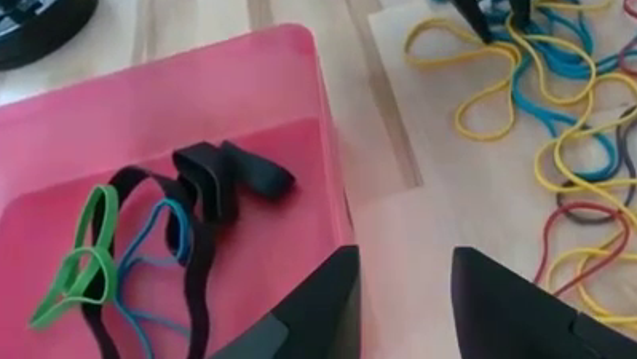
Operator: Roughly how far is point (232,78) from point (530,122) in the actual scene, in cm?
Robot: 17.4 centimetres
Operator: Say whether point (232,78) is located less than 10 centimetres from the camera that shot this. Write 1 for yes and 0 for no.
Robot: 0
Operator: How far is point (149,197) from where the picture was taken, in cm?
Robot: 33.3 centimetres
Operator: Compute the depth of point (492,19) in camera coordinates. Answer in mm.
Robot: 332 millimetres
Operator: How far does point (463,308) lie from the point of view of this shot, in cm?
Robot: 9.4 centimetres
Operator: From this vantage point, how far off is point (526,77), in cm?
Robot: 30.0 centimetres
